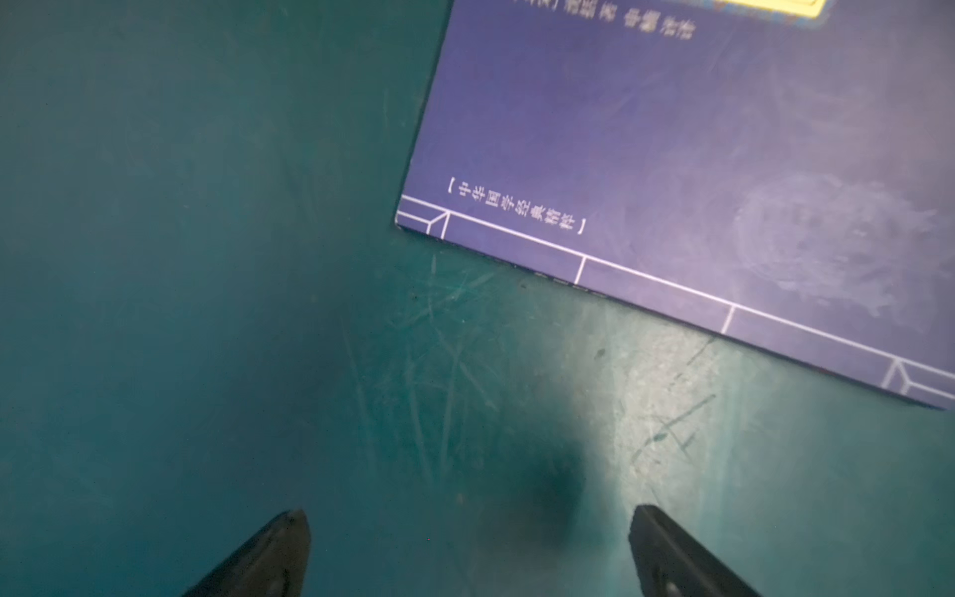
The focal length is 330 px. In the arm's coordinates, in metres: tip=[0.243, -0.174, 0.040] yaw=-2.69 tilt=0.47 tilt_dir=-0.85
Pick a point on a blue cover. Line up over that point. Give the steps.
Blue cover: at (701, 158)
Spot straight below the gripper: (485, 448)
Error right in the image ≈ 0.074 m
Error up in the image ≈ 0.097 m
Image right, in the arm's axes = (cos(yaw), sin(yaw)) = (cos(-2.69), sin(-2.69)) = (-0.900, -0.436)
Image up, in the arm's axes = (-sin(yaw), cos(yaw)) = (0.436, -0.900)
Move = error right × image right + error up × image up = 0.074 × (-0.900, -0.436) + 0.097 × (0.436, -0.900) = (-0.024, -0.120) m
Target = tip + move = (0.243, -0.174) + (-0.024, -0.120) = (0.219, -0.294) m
Distance to move = √((-0.024)² + (-0.120)²) = 0.122 m
Lined up to begin with (within 0.02 m)? 0.122 ≥ 0.02, so no
